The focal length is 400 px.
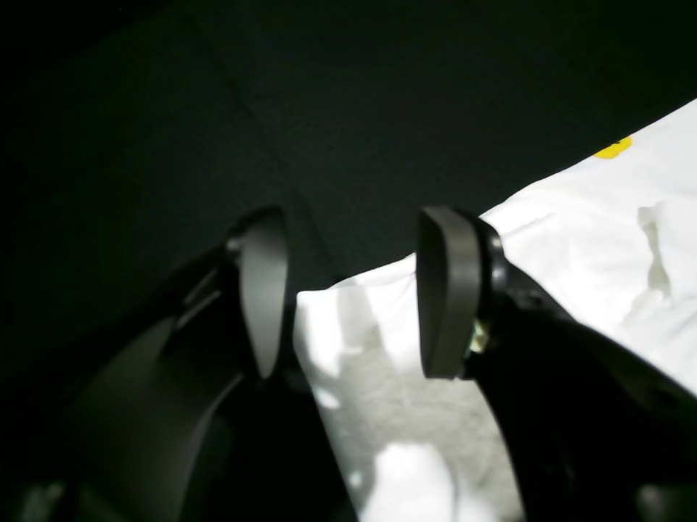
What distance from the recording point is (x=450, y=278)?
8.2 centimetres

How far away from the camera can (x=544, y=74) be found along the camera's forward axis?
30.8cm

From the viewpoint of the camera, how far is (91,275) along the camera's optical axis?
320 millimetres

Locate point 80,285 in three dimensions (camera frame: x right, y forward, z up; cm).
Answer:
(-21.2, 31.9, -1.9)

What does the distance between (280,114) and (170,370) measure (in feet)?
0.980

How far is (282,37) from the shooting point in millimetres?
357

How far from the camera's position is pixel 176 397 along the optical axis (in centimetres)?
7.6

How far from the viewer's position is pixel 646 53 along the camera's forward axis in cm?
30.0

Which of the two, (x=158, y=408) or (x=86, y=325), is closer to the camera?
(x=158, y=408)

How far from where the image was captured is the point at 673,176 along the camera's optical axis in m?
0.267

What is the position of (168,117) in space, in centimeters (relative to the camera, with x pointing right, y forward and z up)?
(-15.7, 35.0, 12.5)

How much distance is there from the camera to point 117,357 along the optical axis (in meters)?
0.063

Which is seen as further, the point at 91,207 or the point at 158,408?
the point at 91,207

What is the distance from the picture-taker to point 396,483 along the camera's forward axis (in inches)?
9.40

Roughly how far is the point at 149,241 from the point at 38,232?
104 mm

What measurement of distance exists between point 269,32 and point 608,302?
35.3 cm

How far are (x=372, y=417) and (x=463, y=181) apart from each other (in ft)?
0.591

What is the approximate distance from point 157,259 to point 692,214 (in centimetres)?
38.9

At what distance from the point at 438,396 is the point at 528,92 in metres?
0.242

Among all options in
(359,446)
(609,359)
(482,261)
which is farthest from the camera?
(359,446)

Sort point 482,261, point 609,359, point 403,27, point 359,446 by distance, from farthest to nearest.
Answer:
point 403,27
point 359,446
point 482,261
point 609,359

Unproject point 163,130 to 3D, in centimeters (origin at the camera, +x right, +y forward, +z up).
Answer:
(-15.9, 34.7, 11.3)
